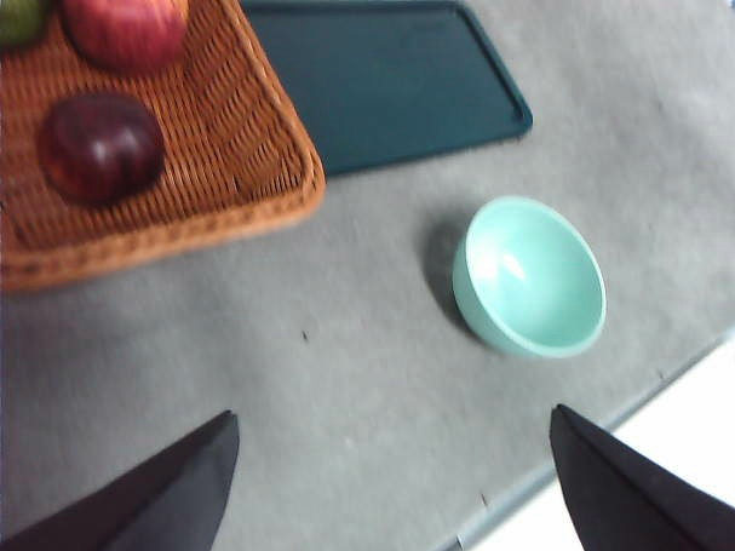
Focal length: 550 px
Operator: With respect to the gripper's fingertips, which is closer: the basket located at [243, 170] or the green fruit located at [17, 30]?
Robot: the basket
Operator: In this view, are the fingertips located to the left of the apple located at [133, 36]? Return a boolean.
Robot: false
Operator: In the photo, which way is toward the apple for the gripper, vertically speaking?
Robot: up
